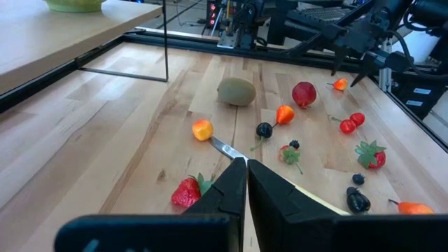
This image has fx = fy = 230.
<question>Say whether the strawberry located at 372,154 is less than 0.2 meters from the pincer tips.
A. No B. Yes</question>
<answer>A. No</answer>
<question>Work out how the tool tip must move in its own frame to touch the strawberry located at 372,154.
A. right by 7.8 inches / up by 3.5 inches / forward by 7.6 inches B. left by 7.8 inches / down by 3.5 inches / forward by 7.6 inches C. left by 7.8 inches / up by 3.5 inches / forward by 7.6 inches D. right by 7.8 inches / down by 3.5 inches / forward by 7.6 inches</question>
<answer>D. right by 7.8 inches / down by 3.5 inches / forward by 7.6 inches</answer>
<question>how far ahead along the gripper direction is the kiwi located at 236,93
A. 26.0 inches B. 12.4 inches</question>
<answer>B. 12.4 inches</answer>
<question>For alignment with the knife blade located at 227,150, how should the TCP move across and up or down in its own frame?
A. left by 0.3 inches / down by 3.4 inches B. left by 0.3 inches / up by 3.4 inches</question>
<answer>A. left by 0.3 inches / down by 3.4 inches</answer>
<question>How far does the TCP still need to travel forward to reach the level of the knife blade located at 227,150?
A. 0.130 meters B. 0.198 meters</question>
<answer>B. 0.198 meters</answer>
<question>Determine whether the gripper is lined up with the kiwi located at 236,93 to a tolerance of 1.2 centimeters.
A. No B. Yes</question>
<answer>A. No</answer>
